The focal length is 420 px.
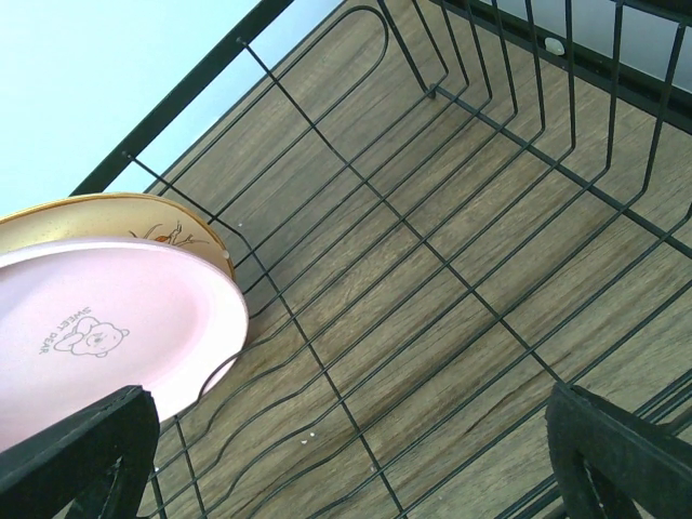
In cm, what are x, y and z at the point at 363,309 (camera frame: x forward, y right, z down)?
(33.2, 1.6, 3.9)

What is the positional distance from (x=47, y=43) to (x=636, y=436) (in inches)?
21.78

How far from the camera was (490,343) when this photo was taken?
279 millimetres

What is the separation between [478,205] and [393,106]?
5.64 inches

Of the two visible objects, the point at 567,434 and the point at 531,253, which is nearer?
the point at 567,434

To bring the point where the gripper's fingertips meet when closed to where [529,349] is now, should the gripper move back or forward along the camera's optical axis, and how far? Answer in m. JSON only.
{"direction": "forward", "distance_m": 0.150}

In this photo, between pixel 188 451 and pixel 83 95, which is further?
pixel 83 95

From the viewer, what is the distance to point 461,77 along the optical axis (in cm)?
37.4

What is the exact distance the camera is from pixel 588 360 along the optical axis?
24.8 cm

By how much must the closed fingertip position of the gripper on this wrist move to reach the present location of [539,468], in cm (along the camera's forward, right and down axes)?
(14.4, 11.0, 8.6)

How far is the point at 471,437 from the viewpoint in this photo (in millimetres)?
263

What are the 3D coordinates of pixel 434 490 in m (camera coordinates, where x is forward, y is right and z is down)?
(0.258, 0.056, 0.142)

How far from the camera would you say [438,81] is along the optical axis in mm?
378

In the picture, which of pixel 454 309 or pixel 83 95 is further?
pixel 83 95

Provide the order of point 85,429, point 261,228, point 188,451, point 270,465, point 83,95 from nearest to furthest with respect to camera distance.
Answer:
point 85,429 < point 270,465 < point 188,451 < point 261,228 < point 83,95

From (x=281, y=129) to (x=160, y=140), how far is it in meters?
0.185

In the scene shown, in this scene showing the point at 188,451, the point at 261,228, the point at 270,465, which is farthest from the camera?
the point at 261,228

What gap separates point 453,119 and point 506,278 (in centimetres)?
15.3

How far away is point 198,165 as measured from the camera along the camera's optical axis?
1.684 feet

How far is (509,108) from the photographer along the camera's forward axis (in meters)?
0.340

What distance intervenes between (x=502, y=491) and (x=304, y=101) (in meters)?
0.406

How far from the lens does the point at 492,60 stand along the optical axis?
36.6cm

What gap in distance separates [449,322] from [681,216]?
6.11 inches

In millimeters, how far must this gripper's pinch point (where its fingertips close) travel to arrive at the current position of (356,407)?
222

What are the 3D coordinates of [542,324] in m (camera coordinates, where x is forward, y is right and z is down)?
(0.268, 0.127, 0.042)

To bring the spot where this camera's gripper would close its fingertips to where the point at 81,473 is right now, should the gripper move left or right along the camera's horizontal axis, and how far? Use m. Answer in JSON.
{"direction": "left", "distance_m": 0.046}

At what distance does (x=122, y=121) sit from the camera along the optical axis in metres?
0.503
